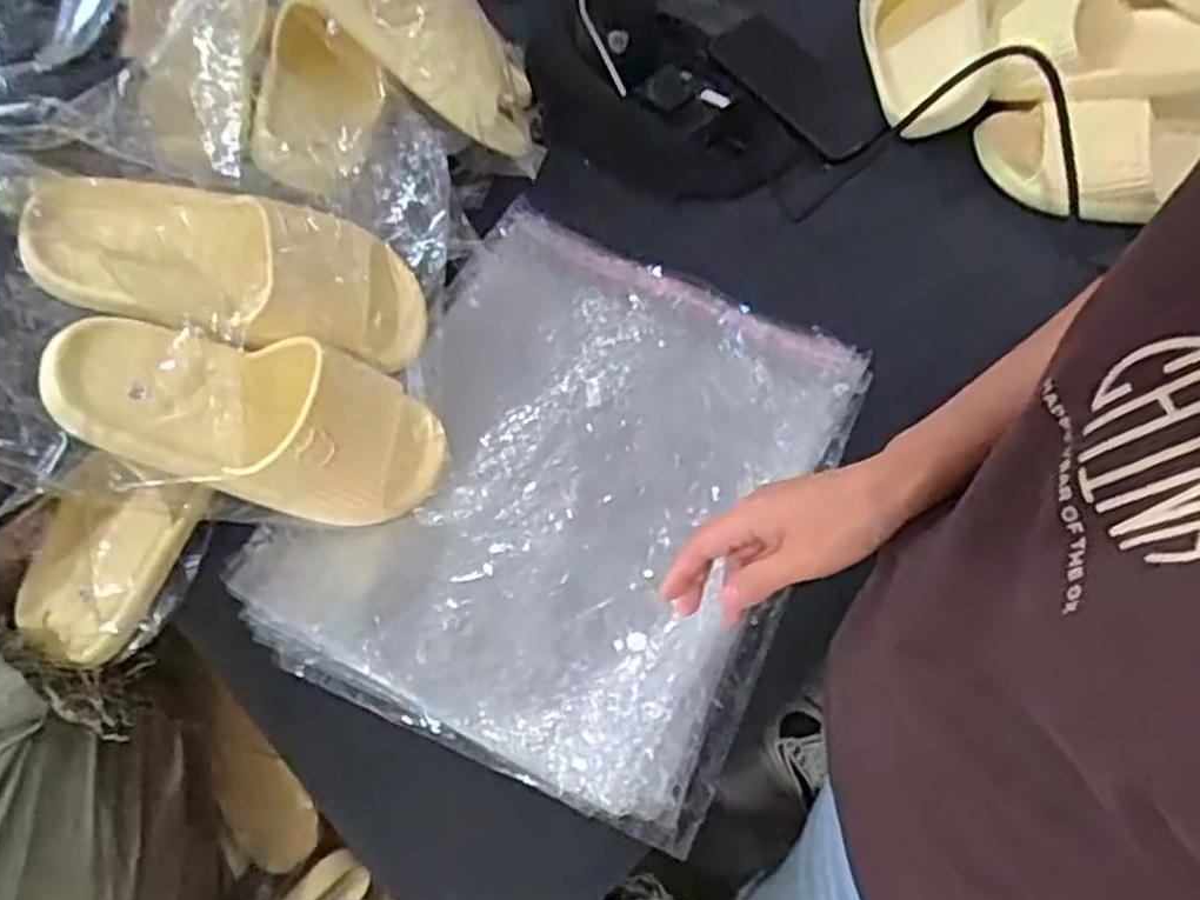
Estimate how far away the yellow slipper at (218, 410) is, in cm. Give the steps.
Opposite edges: (48, 348), (442, 471)
Real span across the view ≈ 26.2 cm
Apparent span = √((442 - 48)² + (471 - 348)²) = 413 px
Focal length ≈ 900 px
Depth = focal length × real span / apparent span = 900 × 26.2 / 413 = 57.1 cm
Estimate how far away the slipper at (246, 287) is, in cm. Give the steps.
Opposite edges: (18, 224), (426, 306)
Real span across the view ≈ 26.9 cm
Apparent span = √((426 - 18)² + (306 - 224)²) = 416 px
Depth = focal length × real span / apparent span = 900 × 26.9 / 416 = 58.2 cm
